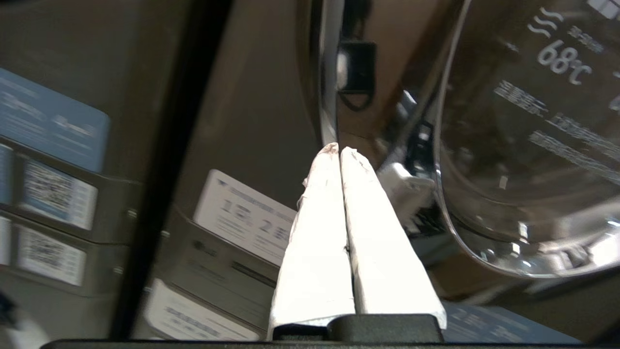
the spot at 144,300 depth	56 cm
the spot at 497,216 / the spot at 130,251 distance	54 cm
closest between the spot at 183,243 and the spot at 253,99	the spot at 253,99
the spot at 130,251 camera depth	52 cm
the spot at 497,216 distance to camera	36 cm
